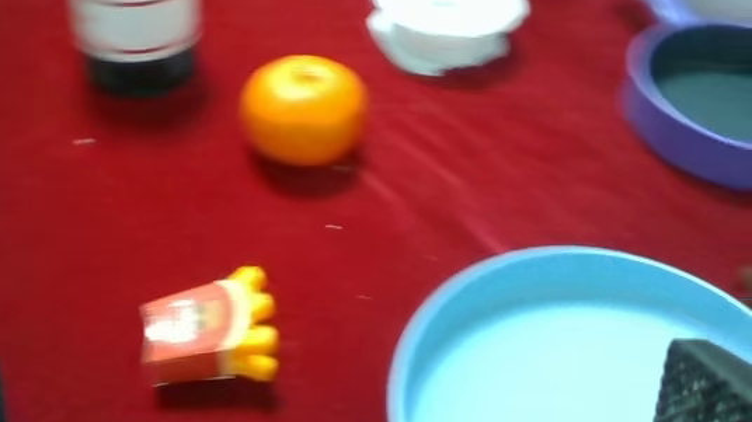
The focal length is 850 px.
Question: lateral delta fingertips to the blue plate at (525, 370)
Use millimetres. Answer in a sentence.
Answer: To be in line with the blue plate at (525, 370), the fingertips should slide 119mm to the right.

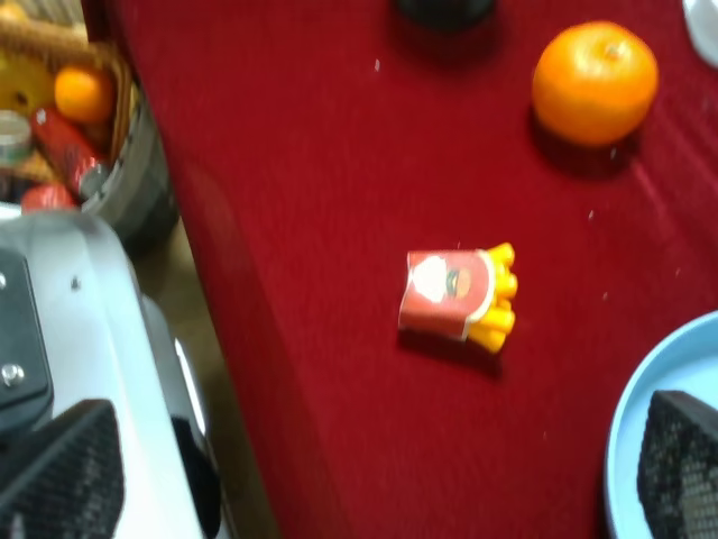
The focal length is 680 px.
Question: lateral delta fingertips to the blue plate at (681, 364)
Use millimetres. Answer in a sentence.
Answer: To be in line with the blue plate at (681, 364), the fingertips should slide 177mm to the right.

